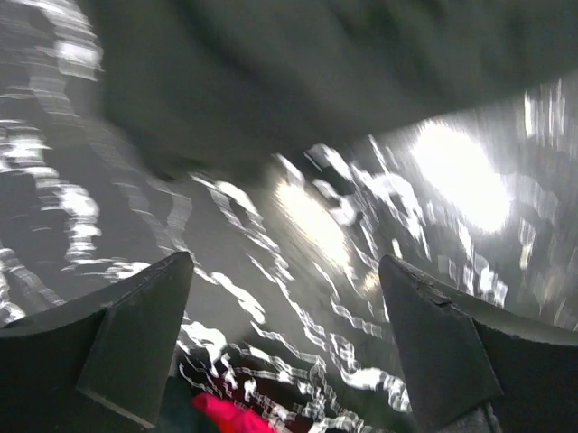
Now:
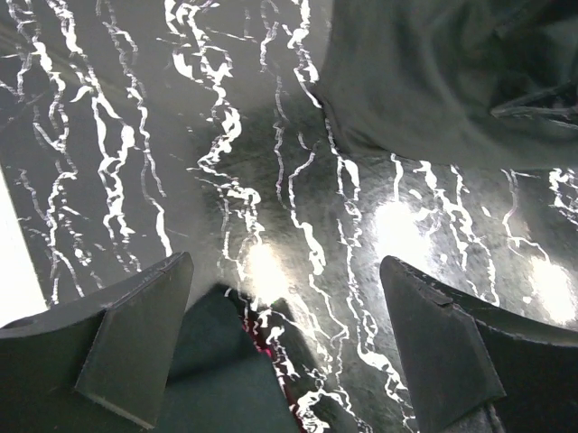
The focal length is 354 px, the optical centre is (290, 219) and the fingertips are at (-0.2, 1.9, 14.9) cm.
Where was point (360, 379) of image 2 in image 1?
[358, 397]
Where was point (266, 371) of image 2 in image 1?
out of view
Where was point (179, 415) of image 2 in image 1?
out of view
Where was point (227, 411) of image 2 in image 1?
out of view
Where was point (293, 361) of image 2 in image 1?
[284, 403]
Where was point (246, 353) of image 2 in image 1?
out of view
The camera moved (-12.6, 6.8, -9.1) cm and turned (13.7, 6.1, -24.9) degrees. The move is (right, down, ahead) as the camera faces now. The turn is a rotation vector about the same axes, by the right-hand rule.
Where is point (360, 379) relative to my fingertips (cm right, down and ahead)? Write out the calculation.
Same point in image 1: (358, 397)
Lens distortion: small
With the camera's turn undone = (358, 397) rotated by (-13.7, -6.1, 24.9) degrees = (214, 524)
Shift in x = 214 - 360 = -146 px
Pixels from centre = 214 - 290 = -76 px
Depth = (focal length × move right - pixels from centre × move ahead) / shift = (354 × (-12.6) - (-76) × (-9.1)) / (-146) = (-4460.4 - 691.6) / (-146) = -5152 / (-146) = 35.3 cm
Right of the camera ≈ 7.1 cm
Down from the camera ≈ 16.1 cm
Offset = (right, down, depth) - fingertips = (7.1, 16.1, 35.3) - (-0.2, 1.9, 14.9) = (7.3, 14.2, 20.4) cm
Would closing now pinch that exact spot? no
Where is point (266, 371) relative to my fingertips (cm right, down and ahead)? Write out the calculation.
Same point in image 1: out of view, so can't triangulate
Depth ≈ 27.4 cm
Right of the camera = (x - centre x) × depth / focal length = (266 - 290) × 27.4 / 354 = -1.9 cm
Down from the camera = (y - centre y) × depth / focal length = (371 - 219) × 27.4 / 354 = 11.8 cm
Offset = (right, down, depth) - fingertips = (-1.9, 11.8, 27.4) - (-0.2, 1.9, 14.9) = (-1.7, 9.9, 12.5) cm
Would closing now pinch that exact spot? no
